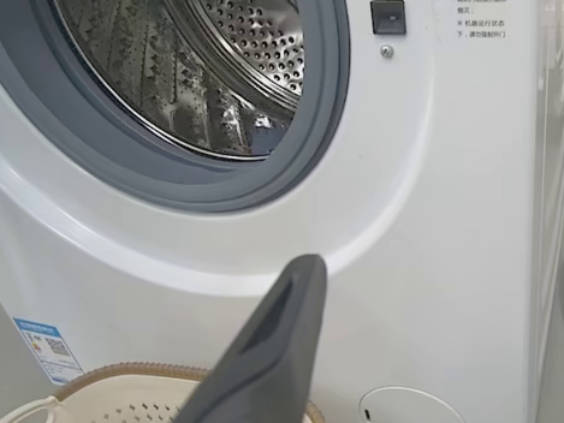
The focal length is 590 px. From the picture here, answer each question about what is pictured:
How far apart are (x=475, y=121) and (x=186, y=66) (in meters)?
0.459

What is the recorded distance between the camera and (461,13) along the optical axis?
12.21 inches

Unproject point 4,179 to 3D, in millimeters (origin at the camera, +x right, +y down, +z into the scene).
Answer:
(-239, -30, 589)

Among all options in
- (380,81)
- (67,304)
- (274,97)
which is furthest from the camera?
(274,97)

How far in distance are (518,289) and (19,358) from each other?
692mm

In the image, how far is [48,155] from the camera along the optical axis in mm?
564

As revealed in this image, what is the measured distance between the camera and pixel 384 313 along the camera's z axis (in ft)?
1.531

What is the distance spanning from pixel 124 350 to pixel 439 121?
0.439 meters

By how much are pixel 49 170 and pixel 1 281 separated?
0.566ft

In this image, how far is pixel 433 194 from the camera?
38.3 centimetres

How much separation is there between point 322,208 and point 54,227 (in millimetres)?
265

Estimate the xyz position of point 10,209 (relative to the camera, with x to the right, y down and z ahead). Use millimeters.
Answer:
(-238, -3, 602)

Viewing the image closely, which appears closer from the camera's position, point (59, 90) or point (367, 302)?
point (367, 302)

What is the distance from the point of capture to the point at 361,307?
0.475 meters

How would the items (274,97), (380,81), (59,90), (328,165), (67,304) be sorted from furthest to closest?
1. (274,97)
2. (67,304)
3. (59,90)
4. (328,165)
5. (380,81)

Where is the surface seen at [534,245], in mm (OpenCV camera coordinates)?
(167, 24, 379)

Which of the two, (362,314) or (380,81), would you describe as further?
(362,314)

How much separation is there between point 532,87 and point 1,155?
46.7 cm

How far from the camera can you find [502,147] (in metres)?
0.341

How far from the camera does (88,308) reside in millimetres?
643

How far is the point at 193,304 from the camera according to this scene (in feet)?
1.857

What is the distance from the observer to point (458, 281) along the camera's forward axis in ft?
1.362
